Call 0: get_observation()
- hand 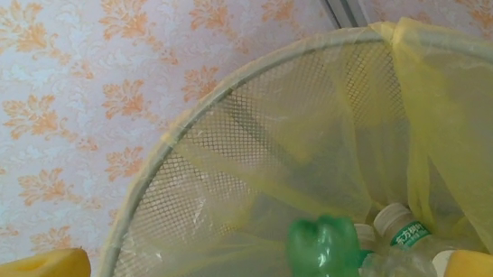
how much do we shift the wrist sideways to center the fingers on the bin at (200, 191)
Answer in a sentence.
The horizontal offset in the image from the tool tip to the bin at (200, 191) is 48 mm left.
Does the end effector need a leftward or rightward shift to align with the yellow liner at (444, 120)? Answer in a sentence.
Aligning the TCP with the yellow liner at (444, 120) requires a shift to the right.
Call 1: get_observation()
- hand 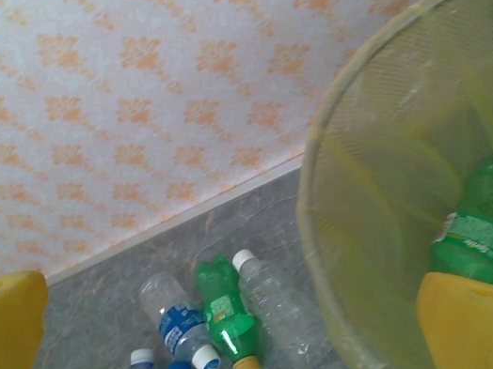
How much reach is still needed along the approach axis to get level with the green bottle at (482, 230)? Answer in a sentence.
Ignoring sideways offset, the green bottle at (482, 230) is ahead of the fingertips along the tool axis by 170 mm.
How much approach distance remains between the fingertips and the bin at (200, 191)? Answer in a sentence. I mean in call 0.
The axial distance from the jaws to the bin at (200, 191) is 139 mm.
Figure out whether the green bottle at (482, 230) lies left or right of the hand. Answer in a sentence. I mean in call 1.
The side of the gripper that the green bottle at (482, 230) is on is the right.
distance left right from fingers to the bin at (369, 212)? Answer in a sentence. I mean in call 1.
The left/right displacement of the bin at (369, 212) relative to the tool tip is 92 mm right.
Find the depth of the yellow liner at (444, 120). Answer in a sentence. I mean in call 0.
The z-distance from the camera to the yellow liner at (444, 120) is 201 mm.
